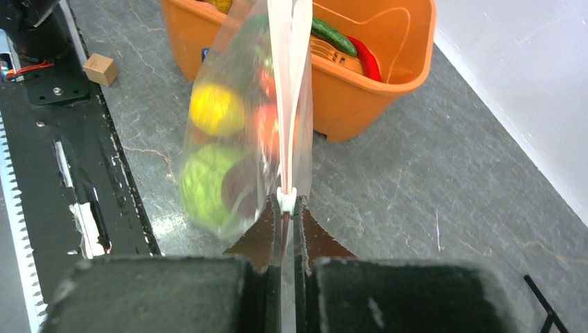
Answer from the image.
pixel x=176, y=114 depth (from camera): 456 mm
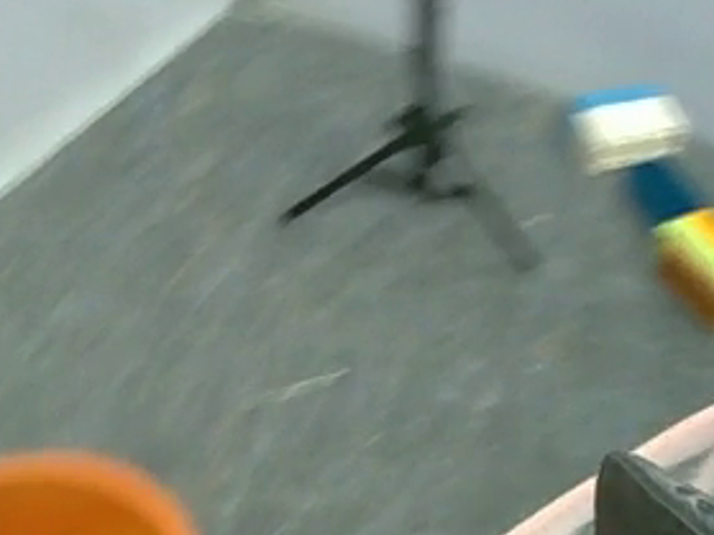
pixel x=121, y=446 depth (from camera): 679 mm
